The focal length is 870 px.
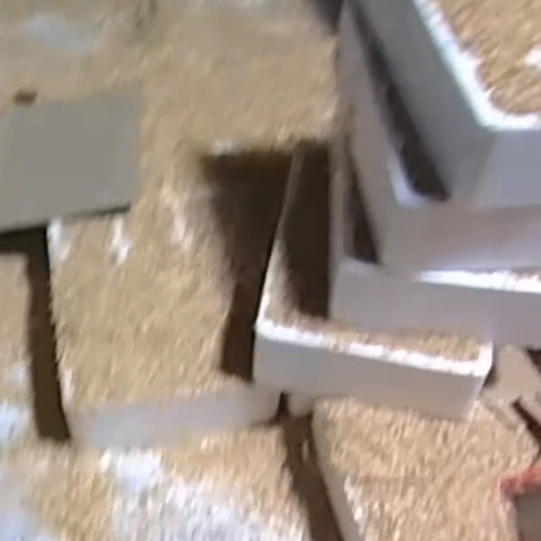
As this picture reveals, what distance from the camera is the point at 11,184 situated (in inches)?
34.79

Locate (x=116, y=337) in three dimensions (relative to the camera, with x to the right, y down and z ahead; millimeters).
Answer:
(-131, 58, 742)

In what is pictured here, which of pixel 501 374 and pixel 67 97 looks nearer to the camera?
pixel 501 374

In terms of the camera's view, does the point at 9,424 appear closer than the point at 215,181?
Yes

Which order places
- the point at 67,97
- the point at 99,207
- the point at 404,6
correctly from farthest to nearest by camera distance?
the point at 67,97 > the point at 99,207 > the point at 404,6

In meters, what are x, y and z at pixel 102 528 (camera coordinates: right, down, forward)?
(-0.139, 0.213, 0.702)

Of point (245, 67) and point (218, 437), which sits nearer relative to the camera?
point (218, 437)

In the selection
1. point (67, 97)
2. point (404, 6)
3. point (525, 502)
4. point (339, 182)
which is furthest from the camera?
point (67, 97)

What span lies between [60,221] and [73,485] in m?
0.259

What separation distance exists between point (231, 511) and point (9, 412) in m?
0.220

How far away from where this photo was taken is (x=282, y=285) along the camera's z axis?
709 mm

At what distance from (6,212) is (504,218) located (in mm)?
489

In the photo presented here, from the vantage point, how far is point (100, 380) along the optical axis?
2.355 feet

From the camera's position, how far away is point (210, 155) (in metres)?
0.930

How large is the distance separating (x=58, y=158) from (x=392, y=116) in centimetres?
41.3

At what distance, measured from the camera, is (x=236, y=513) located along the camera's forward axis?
2.384 feet

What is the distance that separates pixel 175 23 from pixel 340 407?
0.683m

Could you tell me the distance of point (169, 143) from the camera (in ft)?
3.060

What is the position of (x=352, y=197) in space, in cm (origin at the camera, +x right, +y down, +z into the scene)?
(6.4, -5.6, 68.6)

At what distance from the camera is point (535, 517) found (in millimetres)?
368

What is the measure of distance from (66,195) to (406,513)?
45.6 centimetres

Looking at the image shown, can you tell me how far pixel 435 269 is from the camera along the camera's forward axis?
2.021 feet

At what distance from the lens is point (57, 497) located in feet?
2.355
